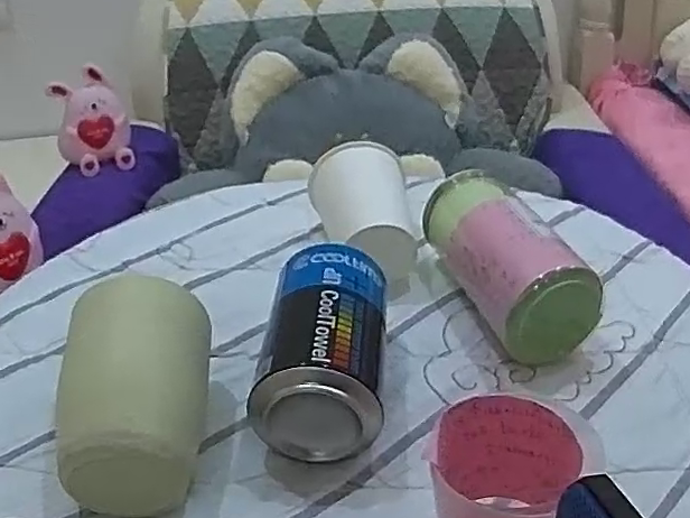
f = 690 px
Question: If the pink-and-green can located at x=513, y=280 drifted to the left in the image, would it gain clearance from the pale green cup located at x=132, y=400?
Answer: no

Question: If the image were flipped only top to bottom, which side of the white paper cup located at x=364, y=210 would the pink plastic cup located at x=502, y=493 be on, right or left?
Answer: right

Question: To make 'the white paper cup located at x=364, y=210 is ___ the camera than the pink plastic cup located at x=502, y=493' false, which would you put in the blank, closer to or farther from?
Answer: closer to

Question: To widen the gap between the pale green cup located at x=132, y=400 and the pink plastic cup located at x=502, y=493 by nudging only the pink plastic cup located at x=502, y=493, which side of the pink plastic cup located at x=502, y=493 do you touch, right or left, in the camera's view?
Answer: left

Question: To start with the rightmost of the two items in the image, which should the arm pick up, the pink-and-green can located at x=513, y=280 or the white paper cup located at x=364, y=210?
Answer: the pink-and-green can

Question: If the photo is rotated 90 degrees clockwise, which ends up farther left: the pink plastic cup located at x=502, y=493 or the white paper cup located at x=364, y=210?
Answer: the pink plastic cup

